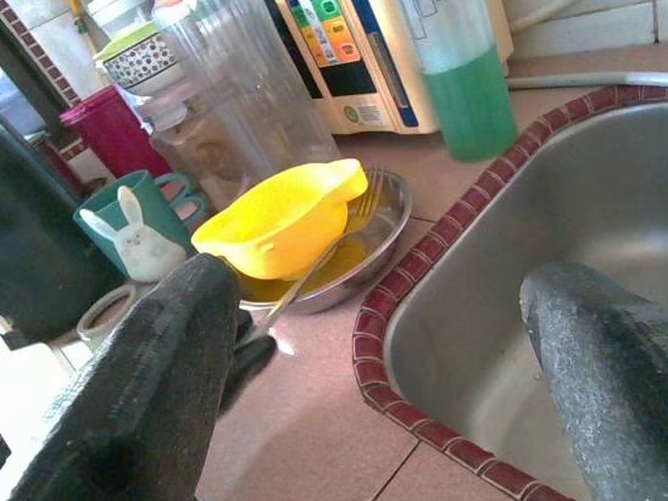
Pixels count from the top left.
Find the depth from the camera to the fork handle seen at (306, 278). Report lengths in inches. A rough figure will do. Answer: Maybe 14 in.
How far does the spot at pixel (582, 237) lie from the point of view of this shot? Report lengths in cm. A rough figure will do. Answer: Around 43 cm.
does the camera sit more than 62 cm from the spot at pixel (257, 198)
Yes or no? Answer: No
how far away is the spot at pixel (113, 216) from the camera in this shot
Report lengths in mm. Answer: About 442 mm.
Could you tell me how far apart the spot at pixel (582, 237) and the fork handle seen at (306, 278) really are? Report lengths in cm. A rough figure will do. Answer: Estimated: 26 cm.
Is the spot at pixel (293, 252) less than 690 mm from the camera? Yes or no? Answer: Yes
